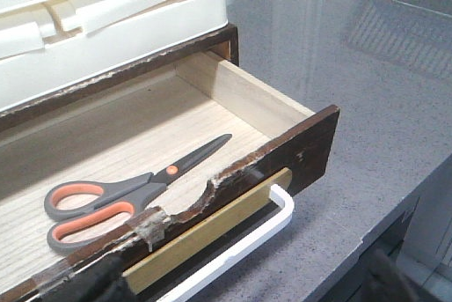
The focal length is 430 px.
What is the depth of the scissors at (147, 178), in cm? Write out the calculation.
Real size ≈ 16.9 cm
Edge pixels: (58, 221), (228, 140)
Size in the image = √((228 − 58)² + (221 − 140)²) = 188 px
Depth = focal length × real size ÷ size in the image = 430 × 16.9 ÷ 188 = 38.7 cm
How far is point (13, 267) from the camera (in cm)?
32.3
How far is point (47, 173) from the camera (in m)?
0.391
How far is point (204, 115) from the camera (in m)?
0.455
